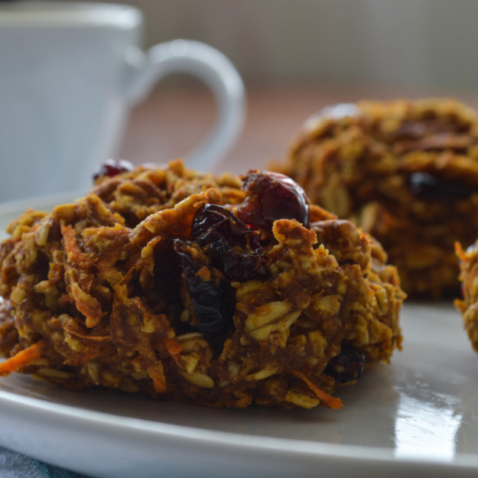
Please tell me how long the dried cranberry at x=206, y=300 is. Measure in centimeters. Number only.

1.7

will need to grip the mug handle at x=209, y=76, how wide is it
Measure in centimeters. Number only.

3.0

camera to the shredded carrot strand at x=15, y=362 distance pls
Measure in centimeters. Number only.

19.9

